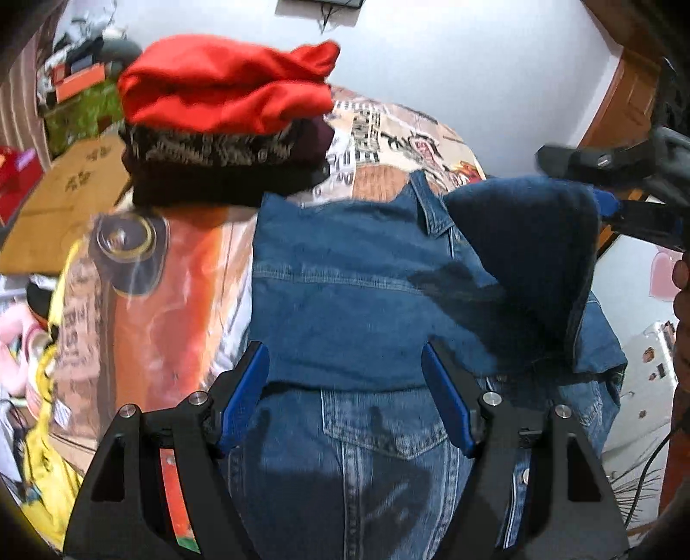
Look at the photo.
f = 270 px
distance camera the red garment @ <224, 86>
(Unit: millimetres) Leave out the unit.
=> 176
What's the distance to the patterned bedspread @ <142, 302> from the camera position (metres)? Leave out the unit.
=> 0.192
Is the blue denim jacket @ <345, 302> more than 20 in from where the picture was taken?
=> Nope.
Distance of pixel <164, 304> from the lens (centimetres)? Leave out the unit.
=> 20.2
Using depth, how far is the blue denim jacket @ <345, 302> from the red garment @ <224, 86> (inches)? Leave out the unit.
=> 9.0
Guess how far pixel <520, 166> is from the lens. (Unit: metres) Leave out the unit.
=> 1.552
